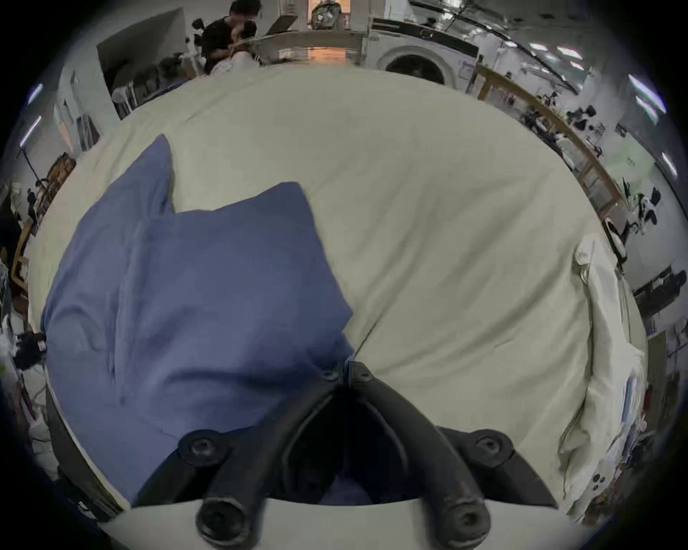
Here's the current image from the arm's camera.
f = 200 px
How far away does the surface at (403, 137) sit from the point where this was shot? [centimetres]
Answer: Roughly 20.2cm from the viewpoint.
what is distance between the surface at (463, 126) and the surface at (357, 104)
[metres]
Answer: Around 0.185m.
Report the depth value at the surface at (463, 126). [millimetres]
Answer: Estimated at 249mm.
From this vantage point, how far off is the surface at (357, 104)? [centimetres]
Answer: That's 24.2cm.
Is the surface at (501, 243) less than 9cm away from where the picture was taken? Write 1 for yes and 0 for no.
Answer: 0
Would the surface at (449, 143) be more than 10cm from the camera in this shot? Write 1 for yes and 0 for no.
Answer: 1
